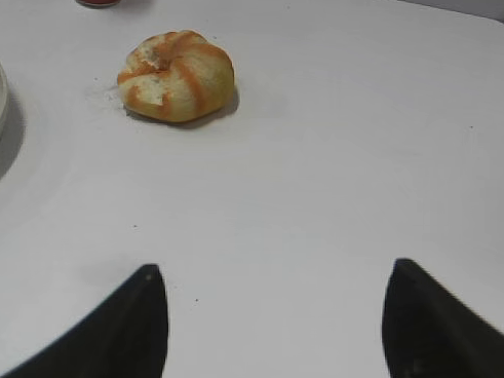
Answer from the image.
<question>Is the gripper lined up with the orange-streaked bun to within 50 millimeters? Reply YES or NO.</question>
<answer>NO</answer>
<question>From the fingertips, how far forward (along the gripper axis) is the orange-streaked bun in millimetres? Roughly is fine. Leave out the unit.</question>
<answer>328</answer>
